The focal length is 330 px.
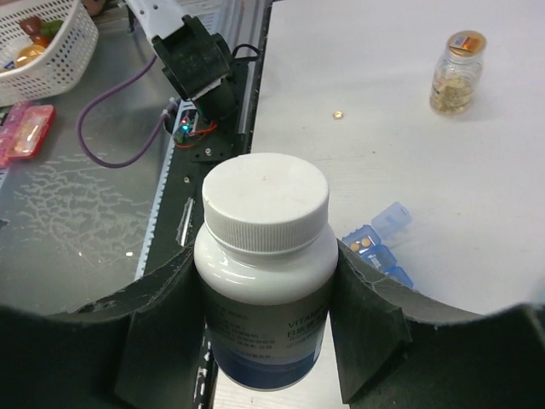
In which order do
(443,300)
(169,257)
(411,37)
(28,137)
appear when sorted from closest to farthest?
(443,300), (169,257), (411,37), (28,137)

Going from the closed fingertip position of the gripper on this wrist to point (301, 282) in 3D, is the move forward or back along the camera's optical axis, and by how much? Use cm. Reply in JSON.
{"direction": "back", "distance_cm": 5.3}

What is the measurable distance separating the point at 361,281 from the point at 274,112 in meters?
0.447

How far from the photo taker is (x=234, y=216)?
0.284 ft

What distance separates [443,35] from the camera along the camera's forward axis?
486 millimetres

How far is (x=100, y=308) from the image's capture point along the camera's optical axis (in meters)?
0.073

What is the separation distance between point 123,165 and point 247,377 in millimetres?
492

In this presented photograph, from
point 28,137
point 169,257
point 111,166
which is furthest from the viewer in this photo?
point 28,137

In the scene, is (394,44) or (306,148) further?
(394,44)

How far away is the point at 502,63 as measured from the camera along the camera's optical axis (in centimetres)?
44.1

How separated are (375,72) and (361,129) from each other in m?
0.103

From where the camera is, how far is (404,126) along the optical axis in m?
0.441

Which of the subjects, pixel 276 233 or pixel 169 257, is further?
pixel 169 257

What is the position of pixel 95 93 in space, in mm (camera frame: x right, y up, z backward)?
(-345, 219, -644)

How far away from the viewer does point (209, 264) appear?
0.331 ft

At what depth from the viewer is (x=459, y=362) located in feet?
0.162

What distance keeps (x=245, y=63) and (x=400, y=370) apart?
571mm

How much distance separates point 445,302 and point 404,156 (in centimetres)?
18.3

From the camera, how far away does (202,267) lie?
10.4cm

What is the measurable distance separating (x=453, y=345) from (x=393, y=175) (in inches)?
15.49

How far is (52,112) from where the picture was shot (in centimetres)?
62.8

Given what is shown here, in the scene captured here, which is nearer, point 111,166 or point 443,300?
point 443,300

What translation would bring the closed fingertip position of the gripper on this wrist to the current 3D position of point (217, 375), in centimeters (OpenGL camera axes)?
(-6.0, -17.6, -22.6)

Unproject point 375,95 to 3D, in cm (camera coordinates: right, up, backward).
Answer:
(14.8, 15.8, -47.3)

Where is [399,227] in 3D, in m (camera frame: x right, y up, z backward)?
(0.140, -0.024, -0.364)

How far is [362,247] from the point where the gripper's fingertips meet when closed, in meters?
0.249

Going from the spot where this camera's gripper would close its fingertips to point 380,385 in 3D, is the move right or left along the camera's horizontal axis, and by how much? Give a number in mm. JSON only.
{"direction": "right", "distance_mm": 27}
